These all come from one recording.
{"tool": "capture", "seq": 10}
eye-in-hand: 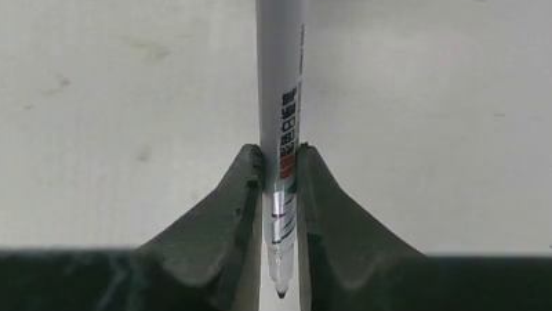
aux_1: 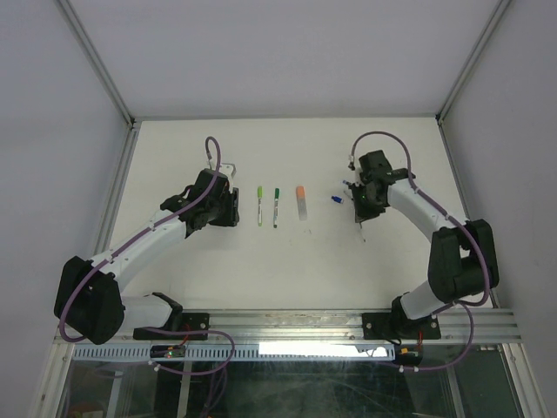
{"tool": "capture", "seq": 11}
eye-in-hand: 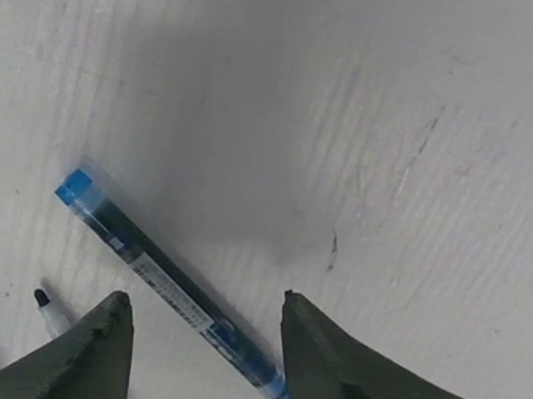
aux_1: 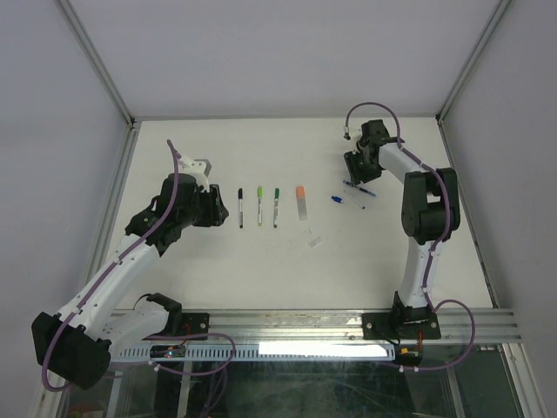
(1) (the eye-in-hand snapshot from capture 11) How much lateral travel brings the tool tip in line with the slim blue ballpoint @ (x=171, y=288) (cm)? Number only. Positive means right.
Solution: -1
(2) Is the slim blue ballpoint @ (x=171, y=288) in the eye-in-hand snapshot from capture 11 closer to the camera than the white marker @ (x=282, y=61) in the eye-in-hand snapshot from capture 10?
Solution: No
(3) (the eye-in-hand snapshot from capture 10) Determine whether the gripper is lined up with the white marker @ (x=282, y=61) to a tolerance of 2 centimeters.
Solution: No
